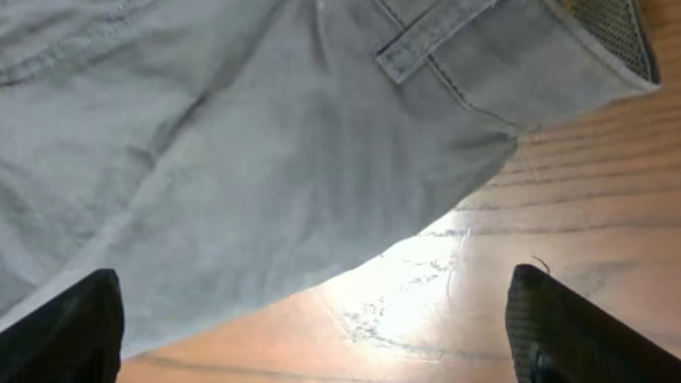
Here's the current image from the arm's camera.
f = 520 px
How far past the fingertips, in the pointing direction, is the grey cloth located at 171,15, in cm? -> That'd be 13.3 centimetres.
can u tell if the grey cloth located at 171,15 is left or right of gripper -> Hmm, left.
